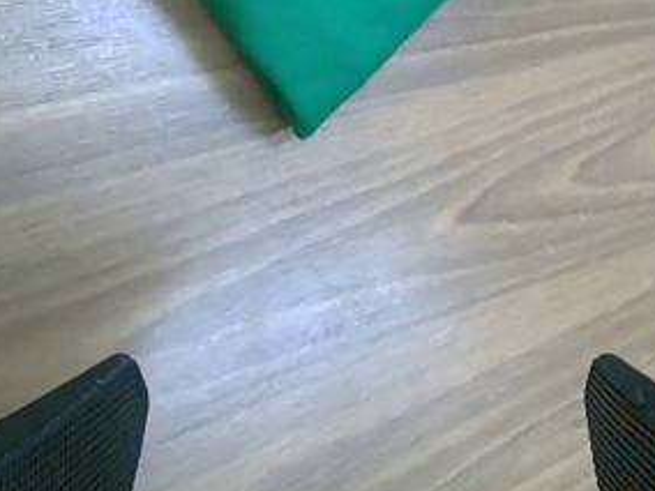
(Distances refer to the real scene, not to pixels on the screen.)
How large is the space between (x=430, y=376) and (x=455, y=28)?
0.308 ft

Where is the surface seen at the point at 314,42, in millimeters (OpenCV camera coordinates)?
(-2, -46, 205)

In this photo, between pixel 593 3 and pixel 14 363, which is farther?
pixel 593 3

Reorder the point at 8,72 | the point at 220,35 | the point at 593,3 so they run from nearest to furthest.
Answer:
the point at 8,72, the point at 220,35, the point at 593,3

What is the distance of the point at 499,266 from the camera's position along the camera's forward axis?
25.3 cm

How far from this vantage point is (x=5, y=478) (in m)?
0.102

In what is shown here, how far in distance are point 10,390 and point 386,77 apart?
0.116 metres

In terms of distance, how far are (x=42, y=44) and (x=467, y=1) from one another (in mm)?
113

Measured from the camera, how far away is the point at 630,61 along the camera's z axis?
0.908ft

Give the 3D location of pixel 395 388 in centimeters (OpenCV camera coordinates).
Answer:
(1.8, 3.8, 23.7)

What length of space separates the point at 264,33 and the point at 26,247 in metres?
0.068

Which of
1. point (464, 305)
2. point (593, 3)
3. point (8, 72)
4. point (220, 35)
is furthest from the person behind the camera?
point (593, 3)

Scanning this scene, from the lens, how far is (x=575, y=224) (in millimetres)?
267

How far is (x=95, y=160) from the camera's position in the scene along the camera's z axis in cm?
19.5

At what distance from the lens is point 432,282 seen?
24.1 cm

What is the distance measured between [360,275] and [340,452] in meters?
0.045

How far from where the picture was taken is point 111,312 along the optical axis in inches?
7.80

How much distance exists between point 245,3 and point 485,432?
0.440ft

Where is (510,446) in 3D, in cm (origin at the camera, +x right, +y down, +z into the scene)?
(5.3, 5.8, 25.8)

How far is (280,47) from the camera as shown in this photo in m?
0.202

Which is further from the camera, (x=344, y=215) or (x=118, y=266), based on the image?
(x=344, y=215)

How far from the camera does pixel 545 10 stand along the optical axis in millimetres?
258
